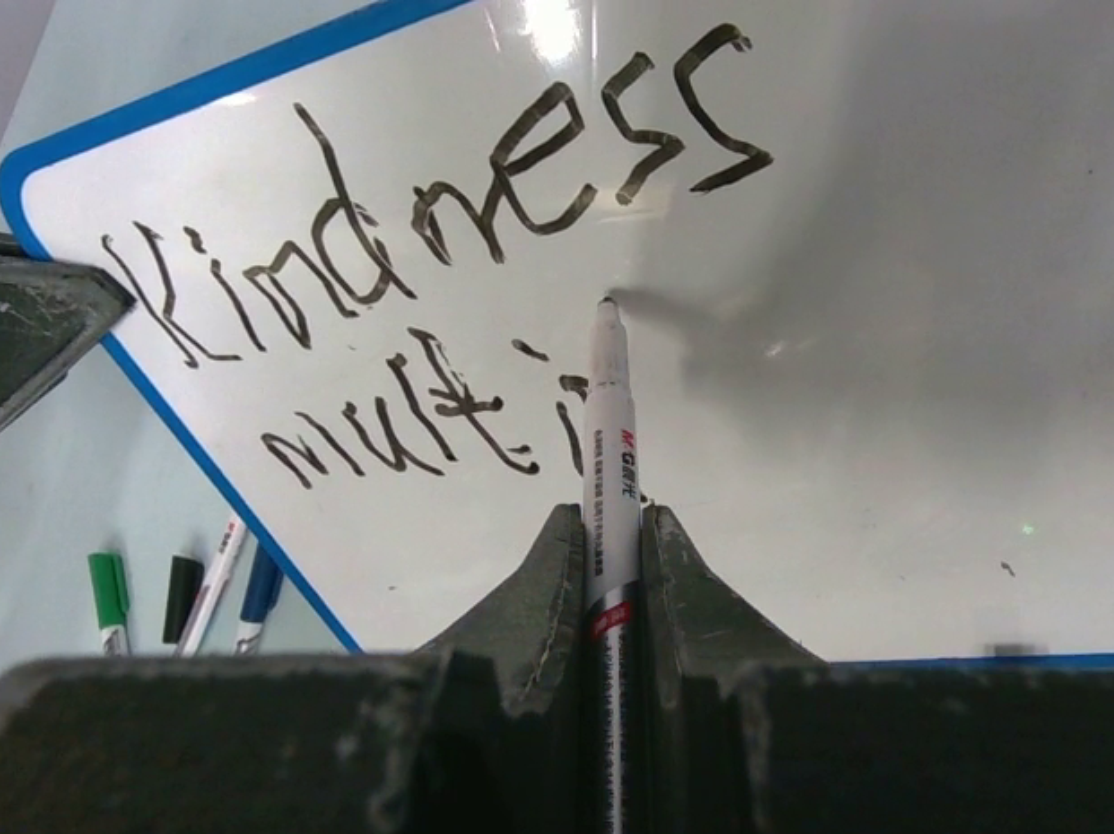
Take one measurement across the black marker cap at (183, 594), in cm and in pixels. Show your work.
Actual size ≈ 3.8 cm
Edges: (178, 639), (188, 559)
Size in pixels = √((188 - 178)² + (639 - 559)²) = 81 px
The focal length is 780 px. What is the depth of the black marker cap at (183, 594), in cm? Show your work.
Depth = focal length · actual size / size in pixels = 780 · 3.8 / 81 = 36.6 cm
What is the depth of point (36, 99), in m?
0.535
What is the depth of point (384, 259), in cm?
17.9
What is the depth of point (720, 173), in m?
0.150
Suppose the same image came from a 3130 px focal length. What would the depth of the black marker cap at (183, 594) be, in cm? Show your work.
Depth = focal length · actual size / size in pixels = 3130 · 3.8 / 81 = 146.8 cm
